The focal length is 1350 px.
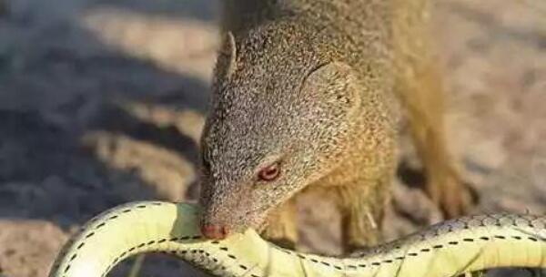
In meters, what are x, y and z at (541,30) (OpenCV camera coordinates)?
(1.04, -0.42, 5.23)

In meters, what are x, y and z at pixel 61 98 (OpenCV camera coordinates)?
(-0.77, -0.14, 4.88)

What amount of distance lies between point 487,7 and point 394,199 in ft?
4.29

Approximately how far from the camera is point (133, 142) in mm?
4652

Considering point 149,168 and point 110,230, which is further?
point 149,168

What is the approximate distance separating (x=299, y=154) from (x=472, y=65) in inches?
88.2

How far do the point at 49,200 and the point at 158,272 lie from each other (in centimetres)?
61

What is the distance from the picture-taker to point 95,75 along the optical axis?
5.09 m

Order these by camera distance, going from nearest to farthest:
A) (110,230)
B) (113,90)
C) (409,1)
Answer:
(110,230) → (409,1) → (113,90)

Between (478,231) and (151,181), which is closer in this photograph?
(478,231)

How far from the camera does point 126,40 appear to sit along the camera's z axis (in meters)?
5.38

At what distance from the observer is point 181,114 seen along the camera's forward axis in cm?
488

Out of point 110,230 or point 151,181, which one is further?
point 151,181

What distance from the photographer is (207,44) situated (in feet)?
17.5

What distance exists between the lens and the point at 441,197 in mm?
4539

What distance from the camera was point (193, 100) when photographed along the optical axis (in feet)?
16.3

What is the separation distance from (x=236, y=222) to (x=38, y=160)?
1813mm

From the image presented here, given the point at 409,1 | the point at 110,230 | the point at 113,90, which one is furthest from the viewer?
the point at 113,90

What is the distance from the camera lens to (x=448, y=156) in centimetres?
456

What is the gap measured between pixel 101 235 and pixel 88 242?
1.2 inches

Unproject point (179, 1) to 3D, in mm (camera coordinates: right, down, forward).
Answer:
(-393, -577, 5672)

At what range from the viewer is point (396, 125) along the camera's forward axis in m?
3.63

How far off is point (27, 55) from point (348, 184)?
2.10 m
